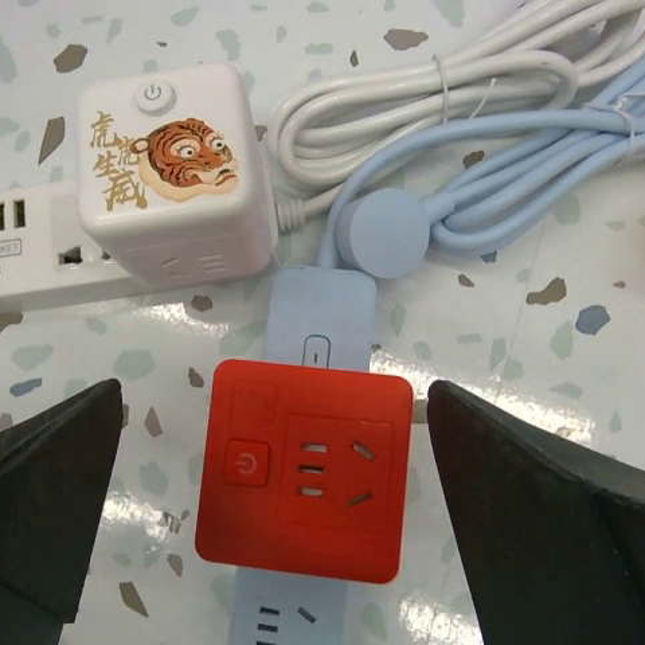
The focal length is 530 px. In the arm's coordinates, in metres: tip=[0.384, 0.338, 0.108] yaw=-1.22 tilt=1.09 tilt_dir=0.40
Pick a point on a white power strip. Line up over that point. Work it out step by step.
White power strip: at (6, 251)
Where the gripper would land: (274, 395)
Error right in the image ≈ -0.123 m
Error up in the image ≈ 0.067 m
Image right, in the arm's axes = (cos(yaw), sin(yaw)) = (cos(-1.22), sin(-1.22)) = (0.344, -0.939)
Image up, in the arm's axes = (-sin(yaw), cos(yaw)) = (0.939, 0.344)
Move = error right × image right + error up × image up = -0.123 × (0.344, -0.939) + 0.067 × (0.939, 0.344) = (0.021, 0.139) m
Target = tip + move = (0.384, 0.338) + (0.021, 0.139) = (0.405, 0.477) m
Length of the move = √(0.021² + 0.139²) = 0.141 m
Lined up before moving (within 0.02 m)? 0.141 ≥ 0.02, so no
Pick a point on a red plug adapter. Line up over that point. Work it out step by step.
Red plug adapter: at (308, 450)
Where the gripper would land: (274, 395)
Error right in the image ≈ 0.010 m
Error up in the image ≈ -0.015 m
Image right, in the arm's axes = (cos(yaw), sin(yaw)) = (cos(-1.22), sin(-1.22)) = (0.344, -0.939)
Image up, in the arm's axes = (-sin(yaw), cos(yaw)) = (0.939, 0.344)
Move = error right × image right + error up × image up = 0.010 × (0.344, -0.939) + (-0.015) × (0.939, 0.344) = (-0.011, -0.015) m
Target = tip + move = (0.384, 0.338) + (-0.011, -0.015) = (0.373, 0.323) m
Length of the move = √((-0.011)² + (-0.015)²) = 0.019 m
Lined up before moving (within 0.02 m)? 0.019 < 0.02, so yes
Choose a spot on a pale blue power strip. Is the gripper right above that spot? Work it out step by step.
Pale blue power strip: at (323, 308)
Where the gripper would land: (274, 395)
Error right in the image ≈ 0.015 m
Error up in the image ≈ 0.040 m
Image right, in the arm's axes = (cos(yaw), sin(yaw)) = (cos(-1.22), sin(-1.22)) = (0.344, -0.939)
Image up, in the arm's axes = (-sin(yaw), cos(yaw)) = (0.939, 0.344)
Move = error right × image right + error up × image up = 0.015 × (0.344, -0.939) + 0.040 × (0.939, 0.344) = (0.043, 0.000) m
Target = tip + move = (0.384, 0.338) + (0.043, 0.000) = (0.427, 0.338) m
Length of the move = √(0.043² + 0.000²) = 0.043 m
Lined up (within 0.02 m)? 0.043 ≥ 0.02, so no
